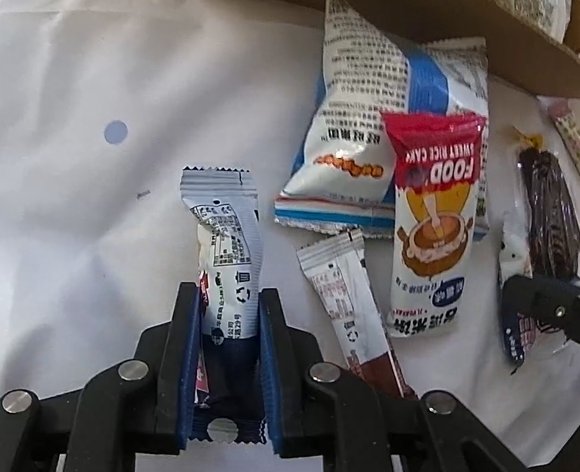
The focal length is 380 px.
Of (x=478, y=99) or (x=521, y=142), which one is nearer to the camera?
(x=478, y=99)

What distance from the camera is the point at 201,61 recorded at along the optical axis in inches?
6.26

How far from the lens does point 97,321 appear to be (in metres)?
0.13

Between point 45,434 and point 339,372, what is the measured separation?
0.215 ft

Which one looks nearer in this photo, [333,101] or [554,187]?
[333,101]

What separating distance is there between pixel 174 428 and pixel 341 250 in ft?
0.37

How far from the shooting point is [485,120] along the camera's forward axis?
0.449 feet

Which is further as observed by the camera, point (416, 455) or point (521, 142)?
point (521, 142)

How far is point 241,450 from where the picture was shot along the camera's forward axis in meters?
0.13

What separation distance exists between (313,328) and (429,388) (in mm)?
71

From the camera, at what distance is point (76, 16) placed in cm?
13.9

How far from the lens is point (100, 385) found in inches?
2.77

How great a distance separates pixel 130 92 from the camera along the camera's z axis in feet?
0.48

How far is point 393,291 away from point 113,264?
0.12 m

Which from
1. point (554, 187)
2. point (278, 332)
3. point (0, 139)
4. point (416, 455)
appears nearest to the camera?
point (416, 455)

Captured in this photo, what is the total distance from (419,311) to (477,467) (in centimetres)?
9.9

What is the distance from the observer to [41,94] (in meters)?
0.13

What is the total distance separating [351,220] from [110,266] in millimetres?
101

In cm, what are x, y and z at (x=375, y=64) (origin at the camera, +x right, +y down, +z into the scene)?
(3.6, -6.7, 14.1)

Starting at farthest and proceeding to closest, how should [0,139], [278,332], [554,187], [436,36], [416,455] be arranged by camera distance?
[554,187] > [436,36] > [0,139] > [278,332] > [416,455]

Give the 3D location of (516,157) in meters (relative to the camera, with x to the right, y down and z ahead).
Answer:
(0.155, -0.048, 0.221)

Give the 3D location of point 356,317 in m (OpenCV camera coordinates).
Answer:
(0.028, 0.034, 0.156)

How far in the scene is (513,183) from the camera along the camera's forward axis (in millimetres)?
216
